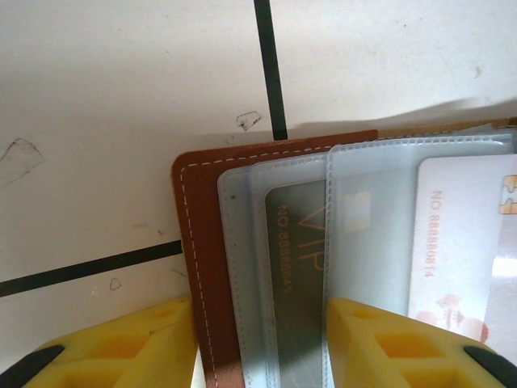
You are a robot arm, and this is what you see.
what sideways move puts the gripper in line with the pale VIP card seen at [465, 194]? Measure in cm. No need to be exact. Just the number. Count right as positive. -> 6
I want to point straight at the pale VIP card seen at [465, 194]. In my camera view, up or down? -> up
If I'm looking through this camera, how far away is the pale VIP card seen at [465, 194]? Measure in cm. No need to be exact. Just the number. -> 9
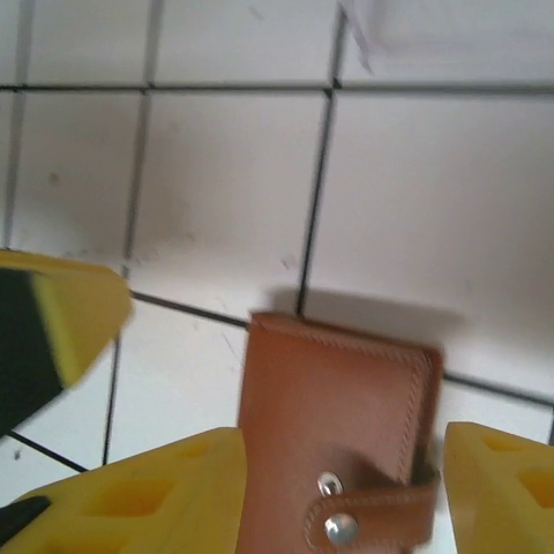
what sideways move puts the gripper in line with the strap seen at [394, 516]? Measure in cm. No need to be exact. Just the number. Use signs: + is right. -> 2
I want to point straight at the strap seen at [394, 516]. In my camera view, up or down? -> down
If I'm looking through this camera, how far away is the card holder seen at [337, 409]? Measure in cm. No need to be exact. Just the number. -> 16
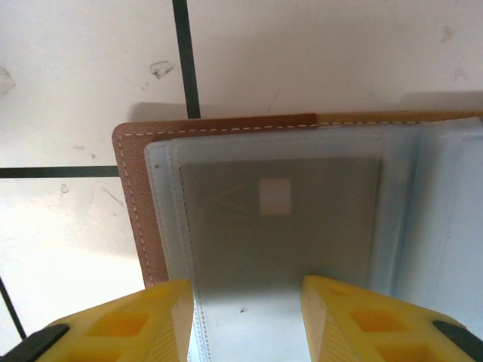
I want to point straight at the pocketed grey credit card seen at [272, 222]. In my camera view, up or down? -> up
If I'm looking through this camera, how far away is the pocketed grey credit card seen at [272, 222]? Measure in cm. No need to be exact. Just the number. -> 8
